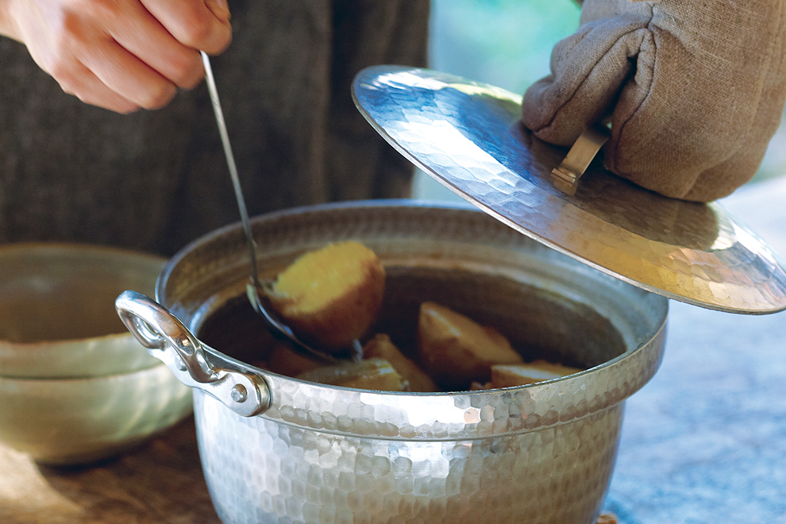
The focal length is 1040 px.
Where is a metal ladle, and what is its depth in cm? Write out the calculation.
Position in the image: (255, 282)
Opposite edges: (202, 51), (310, 356)
Apparent span = √((310 - 202)² + (356 - 51)²) = 324 px
Real span ≈ 16.6 cm
Depth = focal length × real span / apparent span = 1040 × 16.6 / 324 = 53.3 cm
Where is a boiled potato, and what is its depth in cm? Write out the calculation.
Position in the image: (331, 294)
Opposite edges: (287, 322), (381, 263)
Apparent span = √((381 - 287)² + (322 - 263)²) = 111 px
Real span ≈ 5.6 cm
Depth = focal length × real span / apparent span = 1040 × 5.6 / 111 = 52.5 cm
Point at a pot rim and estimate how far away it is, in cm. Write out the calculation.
Position in the image: (454, 402)
Opposite edges: (156, 295), (641, 387)
Apparent span = √((641 - 156)² + (387 - 295)²) = 494 px
Real span ≈ 19.5 cm
Depth = focal length × real span / apparent span = 1040 × 19.5 / 494 = 41.1 cm
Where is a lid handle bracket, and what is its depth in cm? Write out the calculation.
Position in the image: (579, 158)
Opposite edges: (558, 188), (602, 125)
Apparent span = √((602 - 558)² + (188 - 125)²) = 77 px
Real span ≈ 3.2 cm
Depth = focal length × real span / apparent span = 1040 × 3.2 / 77 = 43.2 cm
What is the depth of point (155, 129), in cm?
70.3
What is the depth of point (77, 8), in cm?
44.6
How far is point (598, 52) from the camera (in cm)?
43.2
